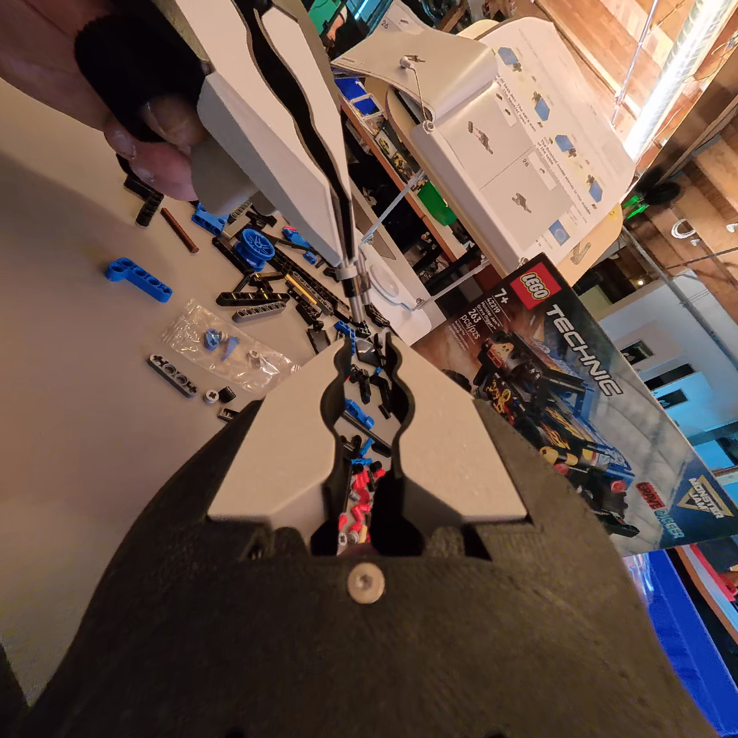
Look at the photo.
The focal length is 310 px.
**Question:** From where this photo was taken, how far away is the instruction booklet seen at 511,132 (mm)?
**Answer:** approx. 397 millimetres

**Question:** From the camera, how far is the thin grey axle seen at 356,297 (mm)?
**Answer:** approx. 134 millimetres

**Question:** Give me the direct distance from the spot at 46,465 to the thin grey axle seen at 356,297. (Unit: mm)
**Answer:** approx. 140 millimetres

**Question:** Range to the blue angled beam seen at 137,279 (mm)?
**Answer:** approx. 187 millimetres

**Question:** Which is nearer in depth, the blue wheel hub seen at 257,247 or the spot at 737,566?
**Answer:** the blue wheel hub seen at 257,247

**Question:** From this vantage point, how far off is the spot at 697,497 (mm)?
**Answer:** approx. 241 millimetres

